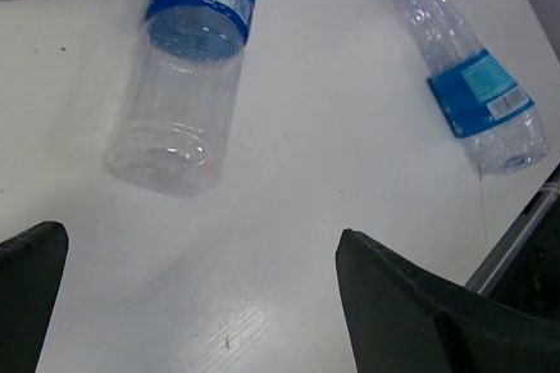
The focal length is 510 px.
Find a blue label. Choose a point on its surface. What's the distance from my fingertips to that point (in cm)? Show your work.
Where the fingertips would meet: at (198, 239), depth ≈ 14.9 cm
Blue label: at (479, 95), depth ≈ 42.5 cm
Forward = object depth - fingertip depth = 42.5 - 14.9 = 27.6 cm
Right of the fingertips ≈ 22.8 cm
Down from the fingertips ≈ -9.1 cm
Distance = √(forward² + right² + down²) = √(27.6² + 22.8² + (-9.1)²) = 36.9 cm
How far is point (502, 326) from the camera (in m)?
0.077
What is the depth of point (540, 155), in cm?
43.6
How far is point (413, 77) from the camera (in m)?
0.454
